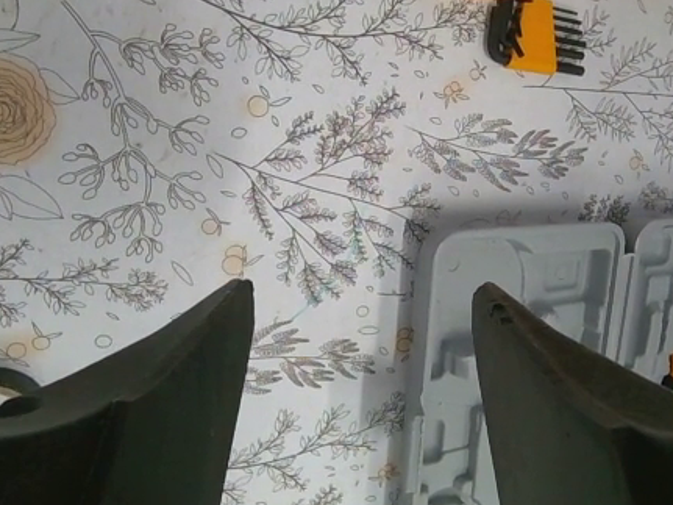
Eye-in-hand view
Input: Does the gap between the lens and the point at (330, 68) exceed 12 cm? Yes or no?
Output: yes
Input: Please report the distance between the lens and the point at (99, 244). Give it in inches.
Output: 9.7 in
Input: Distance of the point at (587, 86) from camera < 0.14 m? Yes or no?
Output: no
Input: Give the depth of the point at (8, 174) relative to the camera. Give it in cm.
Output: 22.9 cm
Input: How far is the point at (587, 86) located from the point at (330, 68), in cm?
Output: 14.7 cm
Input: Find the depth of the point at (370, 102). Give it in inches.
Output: 10.7 in
